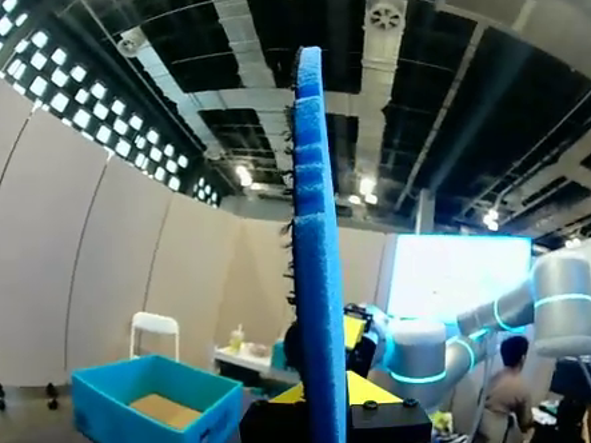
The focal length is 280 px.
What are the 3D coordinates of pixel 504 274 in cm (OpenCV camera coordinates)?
(136.4, 30.2, 145.7)

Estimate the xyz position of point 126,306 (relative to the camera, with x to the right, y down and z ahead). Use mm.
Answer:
(-1495, 652, 2051)

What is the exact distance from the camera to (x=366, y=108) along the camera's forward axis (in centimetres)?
516.9

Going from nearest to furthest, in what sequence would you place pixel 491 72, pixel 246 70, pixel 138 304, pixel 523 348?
pixel 523 348 → pixel 138 304 → pixel 491 72 → pixel 246 70

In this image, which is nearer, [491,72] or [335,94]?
[491,72]

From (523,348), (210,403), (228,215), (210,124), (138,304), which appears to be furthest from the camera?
(210,124)

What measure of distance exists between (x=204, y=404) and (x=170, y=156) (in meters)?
7.486

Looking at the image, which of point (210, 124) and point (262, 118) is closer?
point (262, 118)

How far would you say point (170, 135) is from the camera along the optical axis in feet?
22.881

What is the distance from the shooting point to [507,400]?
1.142 metres

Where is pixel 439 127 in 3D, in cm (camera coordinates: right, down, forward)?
(285.9, -205.5, 507.3)

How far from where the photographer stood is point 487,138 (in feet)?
15.266

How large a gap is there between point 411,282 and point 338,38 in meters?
4.253

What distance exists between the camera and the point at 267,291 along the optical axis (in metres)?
2.607

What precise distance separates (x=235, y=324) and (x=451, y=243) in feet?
6.846

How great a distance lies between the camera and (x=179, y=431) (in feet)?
1.118

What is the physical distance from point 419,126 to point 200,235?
15.987ft

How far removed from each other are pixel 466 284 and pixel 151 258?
102.05 inches

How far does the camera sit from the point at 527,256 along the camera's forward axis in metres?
1.377

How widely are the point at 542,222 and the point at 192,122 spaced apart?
9.508m

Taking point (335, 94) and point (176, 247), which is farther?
point (335, 94)

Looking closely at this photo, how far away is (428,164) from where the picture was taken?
240.63 inches

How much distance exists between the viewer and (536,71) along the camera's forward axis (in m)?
2.902
